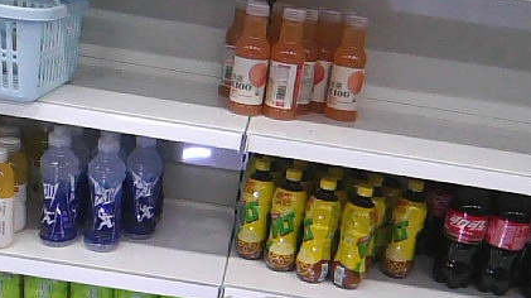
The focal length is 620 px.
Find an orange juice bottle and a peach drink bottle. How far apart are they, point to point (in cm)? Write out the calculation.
Orange juice bottle: pixel (251, 57), depth ≈ 110.9 cm
Peach drink bottle: pixel (288, 57), depth ≈ 111.4 cm
Offset in the image plane ≈ 6.5 cm
Depth offset = 111.4 - 110.9 = 0.5 cm
Distance = √(offset in the image plane² + depth offset²) = √(6.5² + 0.5²) = 6.5 cm
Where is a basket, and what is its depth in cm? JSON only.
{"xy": [8, 37], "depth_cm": 96.8}
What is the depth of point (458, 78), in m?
1.330
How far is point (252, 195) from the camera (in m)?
1.209
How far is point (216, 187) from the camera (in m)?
1.467
